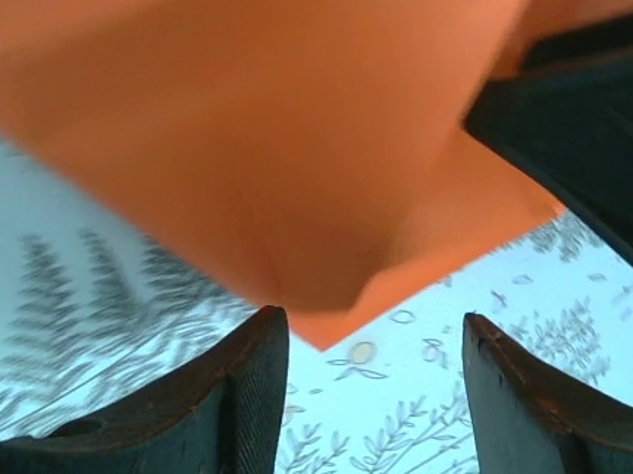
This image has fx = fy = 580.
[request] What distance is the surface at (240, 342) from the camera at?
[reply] 4.7 in
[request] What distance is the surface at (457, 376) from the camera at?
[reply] 8.0 in
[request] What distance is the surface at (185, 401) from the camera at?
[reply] 3.5 in
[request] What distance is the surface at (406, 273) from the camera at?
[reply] 7.1 in
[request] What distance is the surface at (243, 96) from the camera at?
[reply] 5.9 in
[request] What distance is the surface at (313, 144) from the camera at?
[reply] 6.3 in
